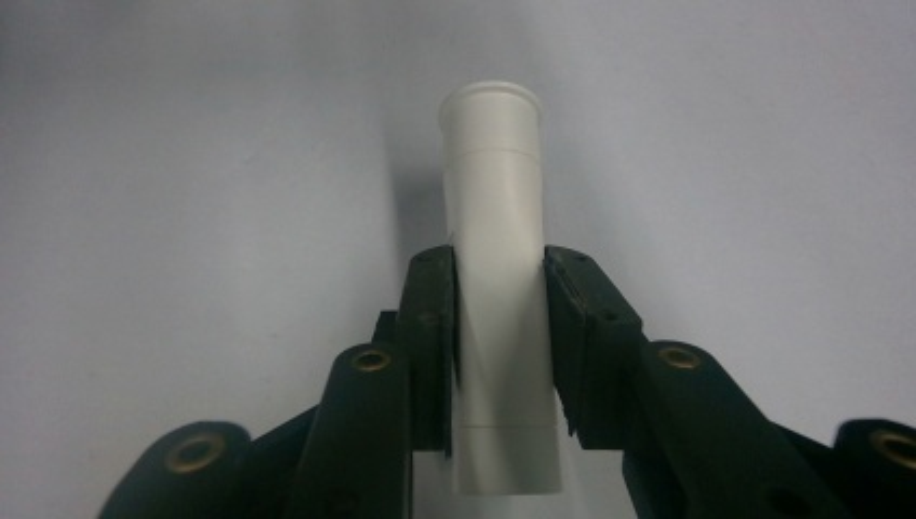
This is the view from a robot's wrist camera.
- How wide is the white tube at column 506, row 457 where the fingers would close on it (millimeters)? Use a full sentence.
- The estimated width of the white tube at column 506, row 457 is 15 millimeters.
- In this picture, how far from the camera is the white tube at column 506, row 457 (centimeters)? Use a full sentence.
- The camera is separated from the white tube at column 506, row 457 by 7.2 centimeters.
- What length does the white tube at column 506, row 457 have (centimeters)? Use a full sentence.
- A ruler laid along the white tube at column 506, row 457 would read about 7.4 centimeters.
